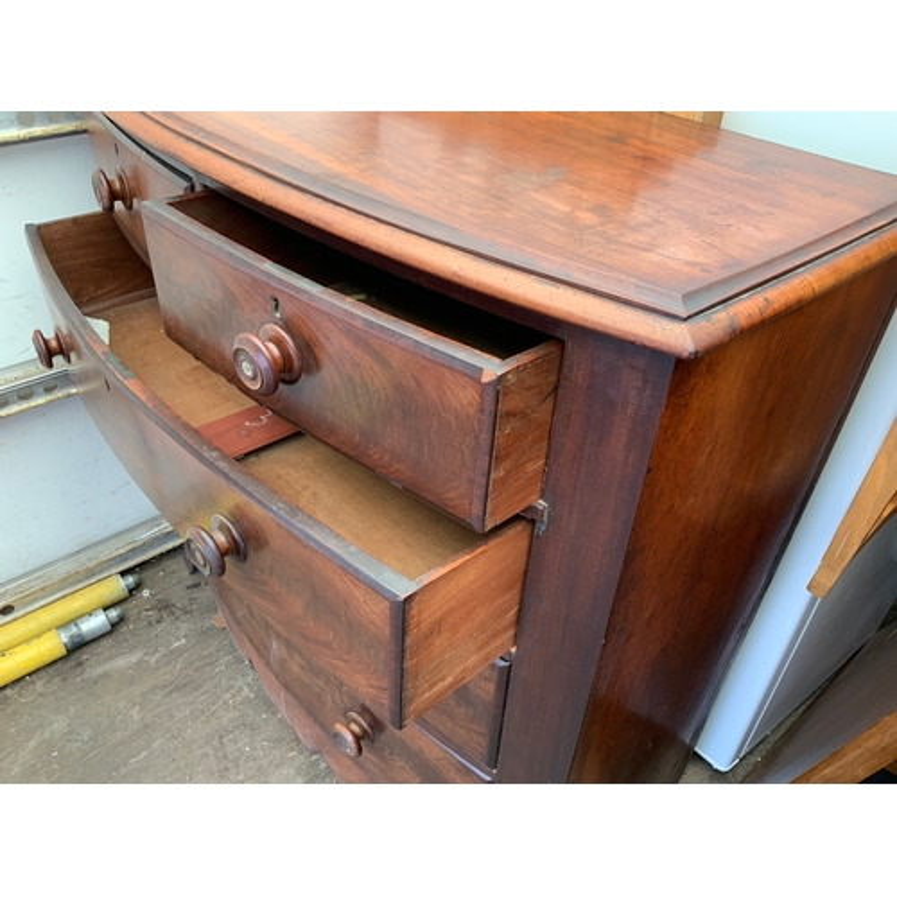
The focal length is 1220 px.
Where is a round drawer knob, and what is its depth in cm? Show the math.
Position in the image: (266, 359)
Opposite edges: (234, 357), (300, 363)
Span in pixels = √((300 − 234)² + (363 − 357)²) = 66 px
Real span ≈ 7.0 cm
Distance = focal length × real span / span in pixels = 1220 × 7.0 / 66 = 129.4 cm
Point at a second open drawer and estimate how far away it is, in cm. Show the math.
Position in the image: (280, 497)
Opposite edges: (29, 235), (474, 673)
Span in pixels = √((474 − 29)² + (673 − 235)²) = 624 px
Real span ≈ 69.6 cm
Distance = focal length × real span / span in pixels = 1220 × 69.6 / 624 = 136.1 cm
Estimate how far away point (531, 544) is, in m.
1.298
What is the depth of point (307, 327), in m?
1.242
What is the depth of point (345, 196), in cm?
123.7
